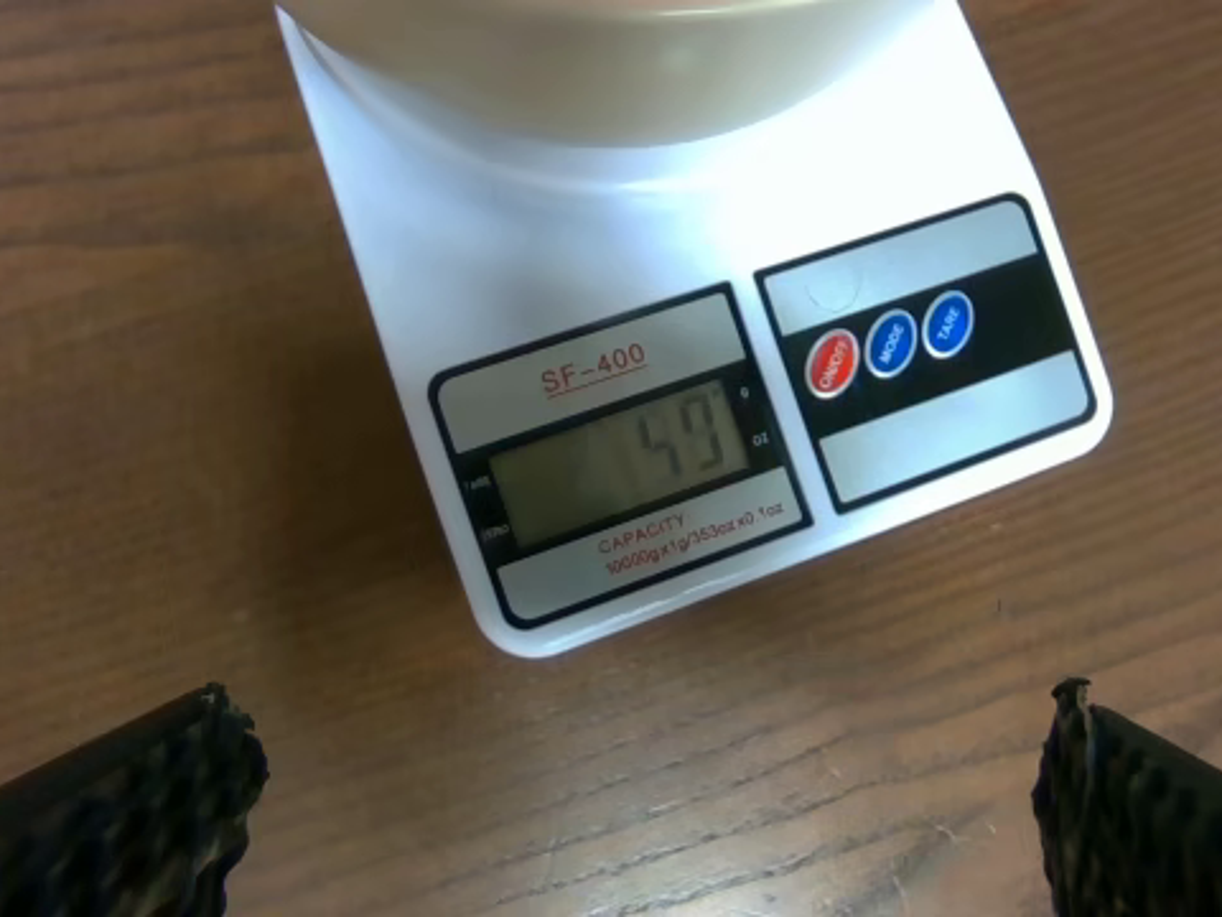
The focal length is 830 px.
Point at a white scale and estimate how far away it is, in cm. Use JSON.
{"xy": [737, 332], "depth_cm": 17.5}
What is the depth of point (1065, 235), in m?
0.210
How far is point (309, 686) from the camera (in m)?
0.175
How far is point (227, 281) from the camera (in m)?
0.188
